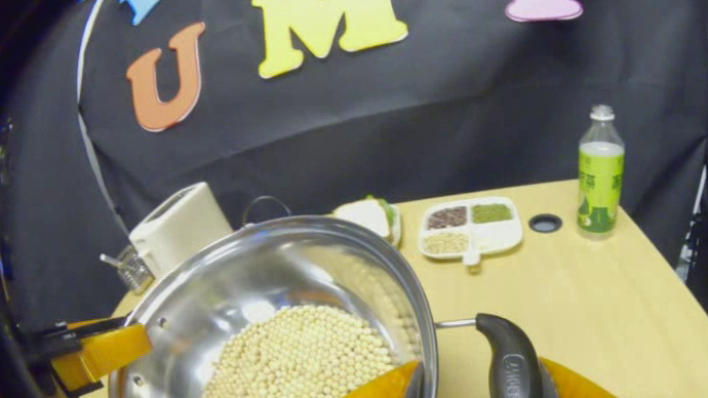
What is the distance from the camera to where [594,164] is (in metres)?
0.325

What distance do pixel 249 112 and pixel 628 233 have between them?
84.5 centimetres

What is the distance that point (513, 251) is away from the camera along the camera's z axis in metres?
0.414

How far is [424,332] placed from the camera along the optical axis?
5.07 inches

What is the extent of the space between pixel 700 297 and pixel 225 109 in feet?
4.747

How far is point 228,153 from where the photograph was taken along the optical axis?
83.1 cm

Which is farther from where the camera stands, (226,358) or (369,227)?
(369,227)

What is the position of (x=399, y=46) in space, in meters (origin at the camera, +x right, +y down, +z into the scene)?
(0.069, -0.377, 0.653)

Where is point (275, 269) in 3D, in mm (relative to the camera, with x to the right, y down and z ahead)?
(-67, 61, 260)

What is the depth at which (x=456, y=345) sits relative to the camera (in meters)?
0.308

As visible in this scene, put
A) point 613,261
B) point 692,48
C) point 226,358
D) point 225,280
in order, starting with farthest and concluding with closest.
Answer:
point 692,48, point 613,261, point 225,280, point 226,358

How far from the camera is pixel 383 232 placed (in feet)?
1.714

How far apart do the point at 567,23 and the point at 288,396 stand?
82.3 cm

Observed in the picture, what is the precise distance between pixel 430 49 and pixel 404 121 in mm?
191

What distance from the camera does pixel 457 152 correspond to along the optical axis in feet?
2.343

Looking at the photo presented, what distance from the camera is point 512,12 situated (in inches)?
21.29

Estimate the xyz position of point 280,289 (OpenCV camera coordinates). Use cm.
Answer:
(-6.4, 8.0, 26.0)

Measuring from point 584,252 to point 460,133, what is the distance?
42.6 centimetres

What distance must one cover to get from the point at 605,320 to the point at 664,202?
0.628 m

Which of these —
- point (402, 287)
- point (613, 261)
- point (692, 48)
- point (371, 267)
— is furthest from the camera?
point (692, 48)

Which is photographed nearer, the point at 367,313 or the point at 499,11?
the point at 367,313

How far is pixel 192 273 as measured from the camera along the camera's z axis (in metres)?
0.266

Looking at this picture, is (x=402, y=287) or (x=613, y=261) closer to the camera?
(x=402, y=287)
